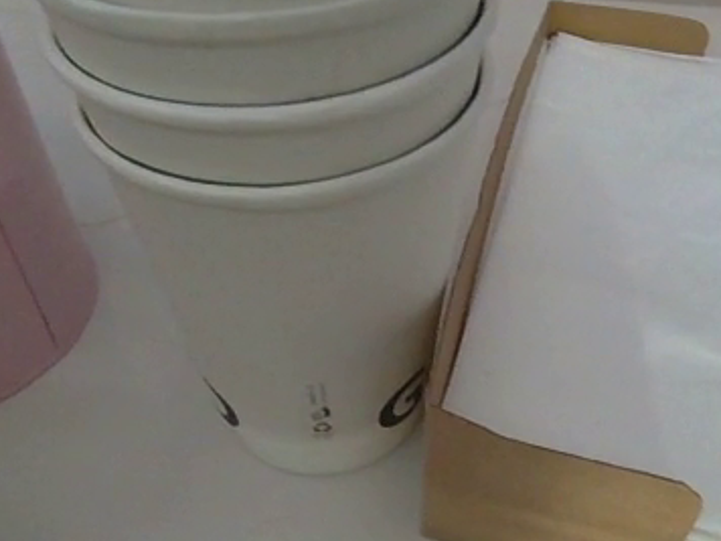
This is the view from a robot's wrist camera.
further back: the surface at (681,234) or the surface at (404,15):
The surface at (681,234)
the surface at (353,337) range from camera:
17.8 cm
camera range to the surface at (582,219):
23.3 cm
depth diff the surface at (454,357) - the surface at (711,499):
2.9 cm
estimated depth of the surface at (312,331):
17.3 cm
